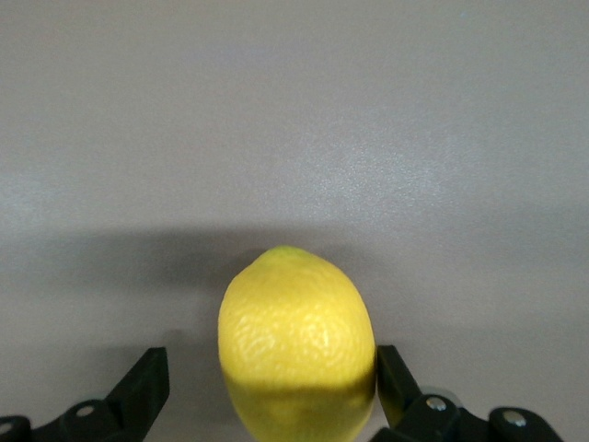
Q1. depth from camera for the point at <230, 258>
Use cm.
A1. Approx. 17.6 cm.

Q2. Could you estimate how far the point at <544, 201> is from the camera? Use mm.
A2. Approx. 174 mm.

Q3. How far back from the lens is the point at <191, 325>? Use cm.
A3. Approx. 17.5 cm.

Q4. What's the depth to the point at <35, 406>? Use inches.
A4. Approx. 6.8 in.

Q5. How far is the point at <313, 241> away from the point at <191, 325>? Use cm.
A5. Approx. 7.3 cm.

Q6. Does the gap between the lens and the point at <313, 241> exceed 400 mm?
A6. No.

